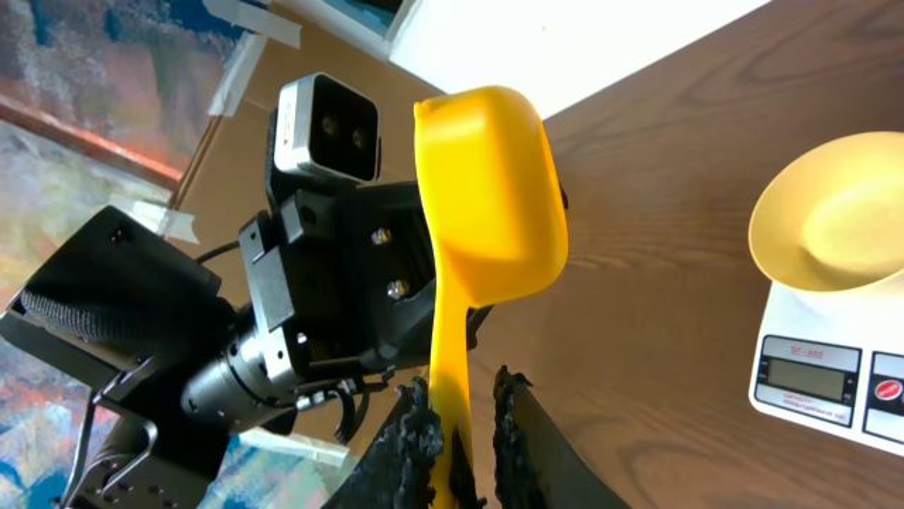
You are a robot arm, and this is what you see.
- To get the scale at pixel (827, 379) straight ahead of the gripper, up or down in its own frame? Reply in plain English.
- For pointing at the scale at pixel (827, 379), the required vertical shift in the gripper's frame is down.
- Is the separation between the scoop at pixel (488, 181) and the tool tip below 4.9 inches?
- yes
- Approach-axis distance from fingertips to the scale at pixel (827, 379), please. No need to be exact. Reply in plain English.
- The approach-axis offset between the TCP and the scale is 7 inches.
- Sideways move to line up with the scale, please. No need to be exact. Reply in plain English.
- For the fingers to line up with the scale, the hand should shift 11 inches to the right.
